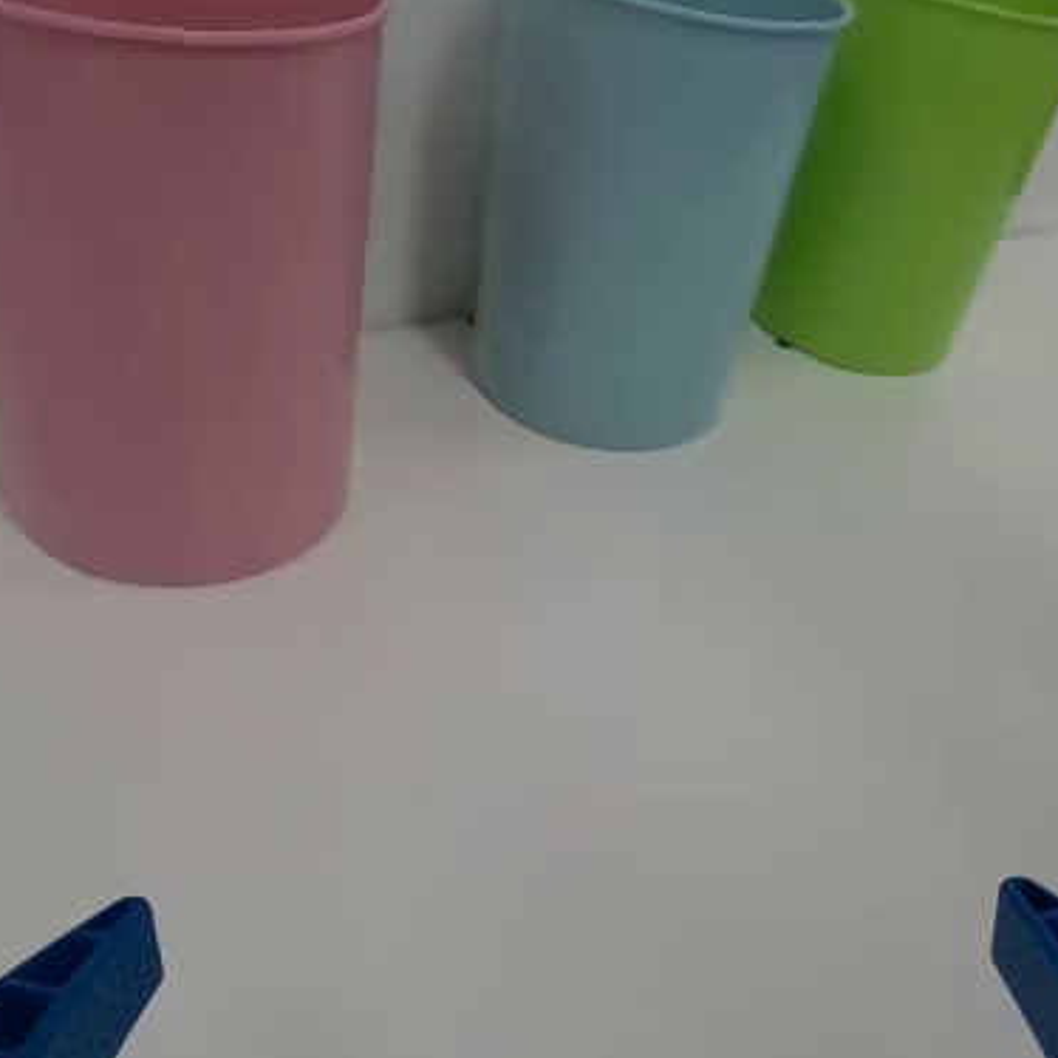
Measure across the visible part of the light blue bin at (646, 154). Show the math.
True span ≈ 14.3 cm
Edges: (495, 157), (775, 227)
Span in pixels = √((775 − 495)² + (227 − 157)²) = 289 px
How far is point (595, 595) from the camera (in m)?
0.511
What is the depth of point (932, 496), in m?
0.627
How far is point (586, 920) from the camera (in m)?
0.376
